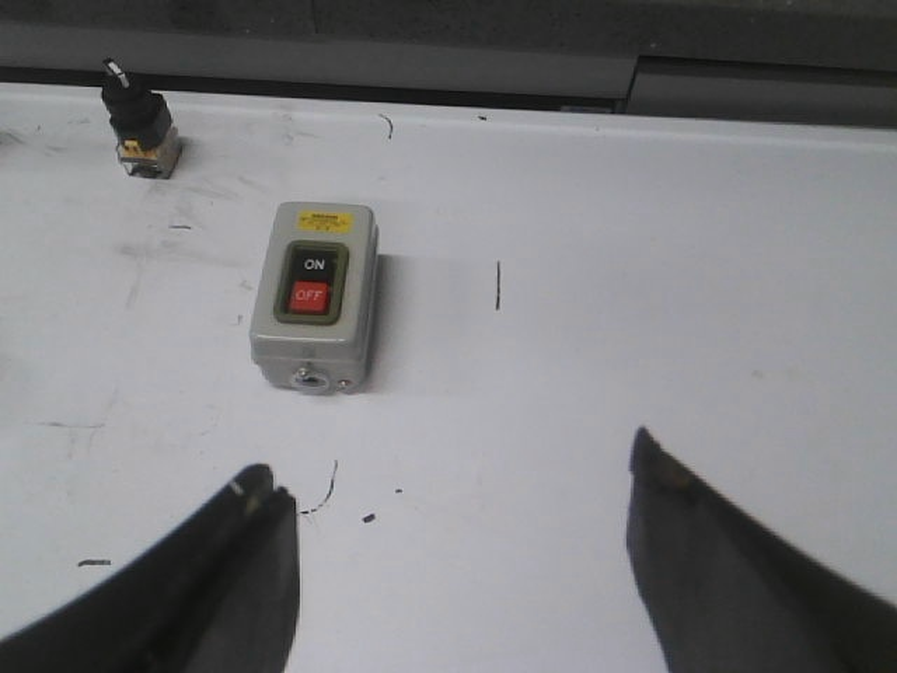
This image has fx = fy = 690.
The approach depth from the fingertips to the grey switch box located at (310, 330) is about 9 inches.
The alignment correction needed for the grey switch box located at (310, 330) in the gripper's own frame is 3 inches left and 2 inches down.
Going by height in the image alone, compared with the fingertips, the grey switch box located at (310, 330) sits higher.
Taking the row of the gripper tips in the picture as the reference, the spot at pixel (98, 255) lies above it.
